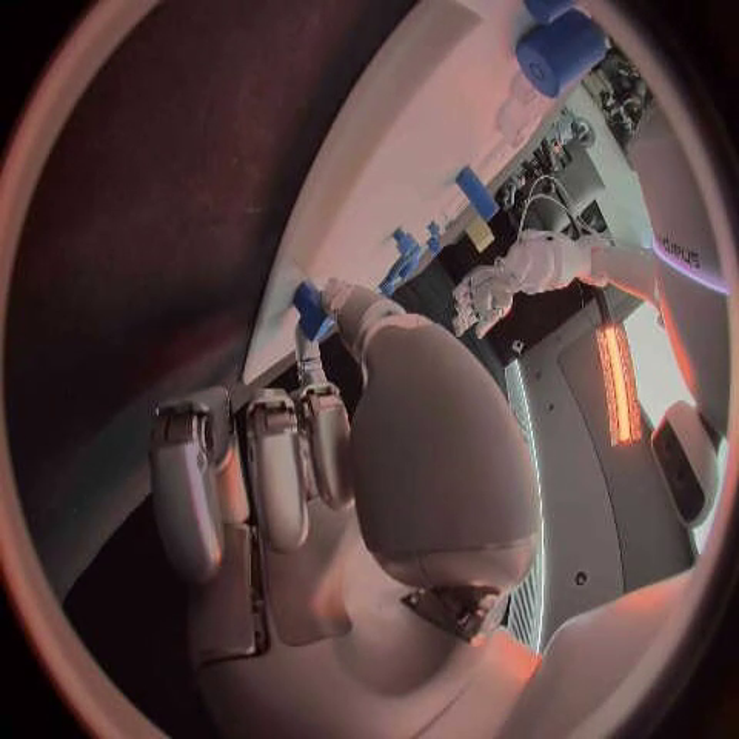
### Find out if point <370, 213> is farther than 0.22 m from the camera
No

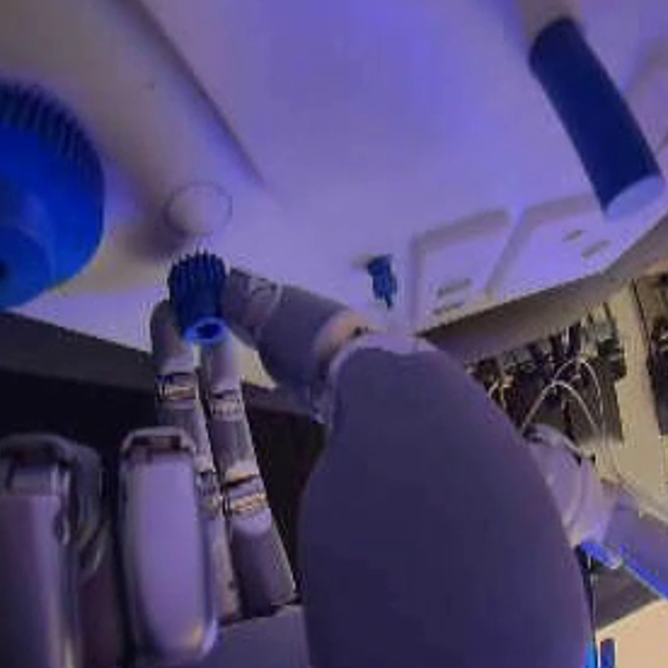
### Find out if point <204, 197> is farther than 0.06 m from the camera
Yes

